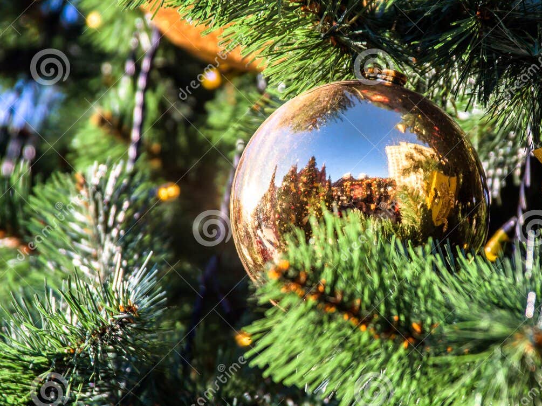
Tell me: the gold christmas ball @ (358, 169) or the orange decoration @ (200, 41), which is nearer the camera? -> gold christmas ball
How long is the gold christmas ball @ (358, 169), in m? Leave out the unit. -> 0.093
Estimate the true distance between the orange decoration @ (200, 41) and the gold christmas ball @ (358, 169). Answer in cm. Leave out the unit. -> 21.9
